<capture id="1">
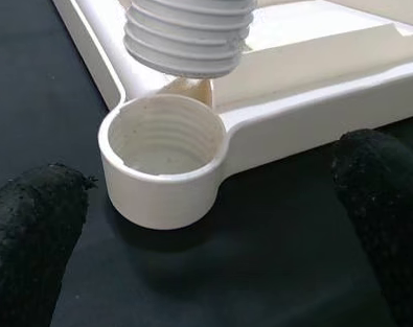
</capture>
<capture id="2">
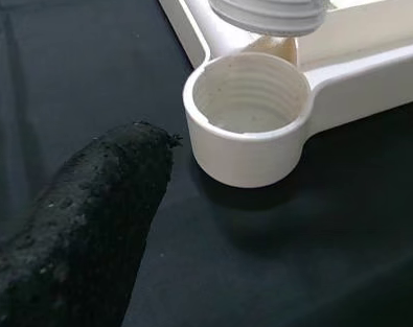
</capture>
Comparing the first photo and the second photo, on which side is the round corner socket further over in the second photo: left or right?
right

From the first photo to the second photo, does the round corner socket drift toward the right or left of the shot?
right

